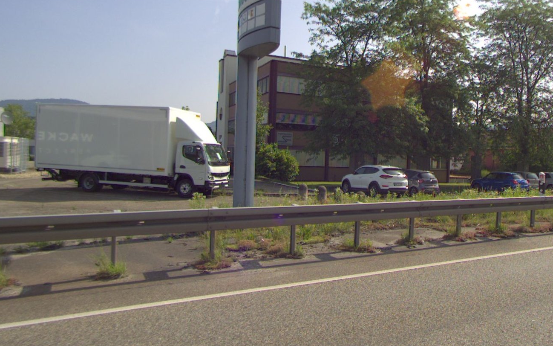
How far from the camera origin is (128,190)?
17.5m

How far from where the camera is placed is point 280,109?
119 ft

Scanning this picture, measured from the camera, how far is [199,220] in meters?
6.00

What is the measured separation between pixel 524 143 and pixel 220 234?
1379 inches

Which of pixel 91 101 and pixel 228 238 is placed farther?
pixel 91 101

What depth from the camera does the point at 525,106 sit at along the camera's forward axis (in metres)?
33.3

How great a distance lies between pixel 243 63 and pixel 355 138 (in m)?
17.2

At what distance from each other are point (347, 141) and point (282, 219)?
19656 millimetres

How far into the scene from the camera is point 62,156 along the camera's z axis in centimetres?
1838

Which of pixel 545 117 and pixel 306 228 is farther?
pixel 545 117

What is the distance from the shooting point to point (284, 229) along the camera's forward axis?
8.18m

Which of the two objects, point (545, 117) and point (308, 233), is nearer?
point (308, 233)

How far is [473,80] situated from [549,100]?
700cm

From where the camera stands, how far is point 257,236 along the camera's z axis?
778cm

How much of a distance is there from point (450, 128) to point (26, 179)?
81.6 ft

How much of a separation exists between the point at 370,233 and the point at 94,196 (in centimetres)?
1079

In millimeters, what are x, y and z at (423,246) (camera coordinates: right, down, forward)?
(2678, 1288, 7421)

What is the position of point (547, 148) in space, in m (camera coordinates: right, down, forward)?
(23.79, -2.06, 34.36)

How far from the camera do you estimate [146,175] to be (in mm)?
17608

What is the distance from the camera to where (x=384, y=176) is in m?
20.7

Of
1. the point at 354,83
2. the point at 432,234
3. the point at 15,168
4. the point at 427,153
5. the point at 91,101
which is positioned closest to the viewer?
the point at 432,234

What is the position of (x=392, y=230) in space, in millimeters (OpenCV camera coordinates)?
(2559, 1223, 9073)

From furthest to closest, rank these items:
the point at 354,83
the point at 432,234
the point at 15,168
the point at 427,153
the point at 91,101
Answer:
the point at 427,153 > the point at 15,168 > the point at 354,83 > the point at 91,101 > the point at 432,234
